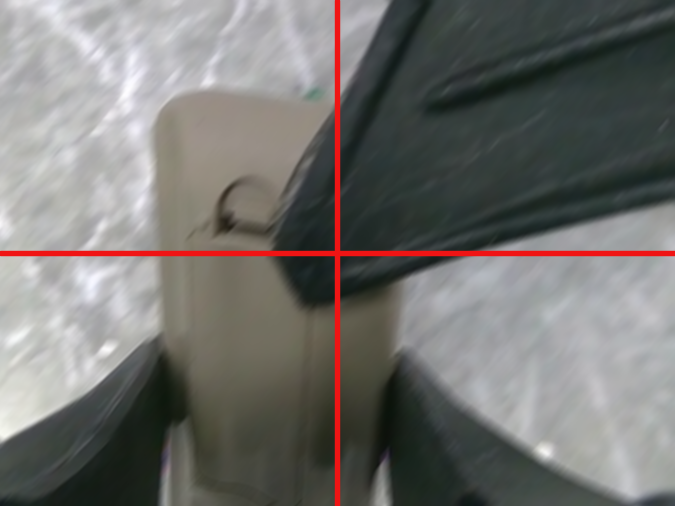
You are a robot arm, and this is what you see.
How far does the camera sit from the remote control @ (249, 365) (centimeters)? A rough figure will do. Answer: 13 cm
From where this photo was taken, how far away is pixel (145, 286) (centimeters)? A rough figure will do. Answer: 34 cm
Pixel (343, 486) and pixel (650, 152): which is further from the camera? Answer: Pixel (343, 486)
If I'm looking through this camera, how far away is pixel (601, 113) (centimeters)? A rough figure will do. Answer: 9 cm
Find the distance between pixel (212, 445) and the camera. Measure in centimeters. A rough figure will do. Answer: 14 cm
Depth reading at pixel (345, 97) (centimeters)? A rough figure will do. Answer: 10 cm
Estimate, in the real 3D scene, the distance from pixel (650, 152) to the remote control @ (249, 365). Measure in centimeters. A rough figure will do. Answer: 8 cm
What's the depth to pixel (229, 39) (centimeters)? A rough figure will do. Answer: 40 cm
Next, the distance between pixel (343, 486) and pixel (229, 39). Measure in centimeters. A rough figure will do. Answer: 33 cm
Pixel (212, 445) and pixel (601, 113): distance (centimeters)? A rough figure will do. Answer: 10 cm
